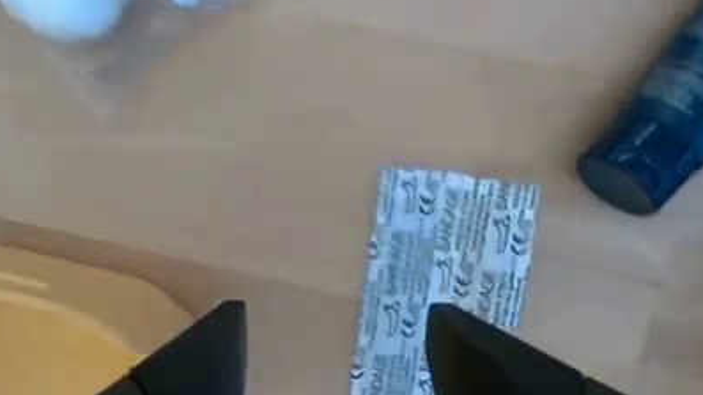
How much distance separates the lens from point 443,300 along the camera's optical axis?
0.208 metres

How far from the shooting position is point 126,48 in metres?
0.200

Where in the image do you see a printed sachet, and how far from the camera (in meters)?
[445,286], 0.208 meters

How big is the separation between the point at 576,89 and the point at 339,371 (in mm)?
128

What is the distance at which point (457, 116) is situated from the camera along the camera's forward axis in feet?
0.669

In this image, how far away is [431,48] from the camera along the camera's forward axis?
0.202 metres

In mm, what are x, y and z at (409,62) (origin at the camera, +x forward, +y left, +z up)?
(202, -19, 46)

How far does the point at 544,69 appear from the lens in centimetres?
20.3

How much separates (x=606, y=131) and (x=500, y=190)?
1.45 inches

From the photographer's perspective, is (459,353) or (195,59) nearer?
(459,353)

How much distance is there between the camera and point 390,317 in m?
0.208

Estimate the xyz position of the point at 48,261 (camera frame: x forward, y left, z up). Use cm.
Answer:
(19.4, 10.8, -2.3)

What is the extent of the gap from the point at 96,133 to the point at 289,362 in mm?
110

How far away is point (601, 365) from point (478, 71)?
0.112 meters

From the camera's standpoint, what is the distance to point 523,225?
0.674ft

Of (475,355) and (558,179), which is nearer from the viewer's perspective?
(475,355)

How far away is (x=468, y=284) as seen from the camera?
20.7cm
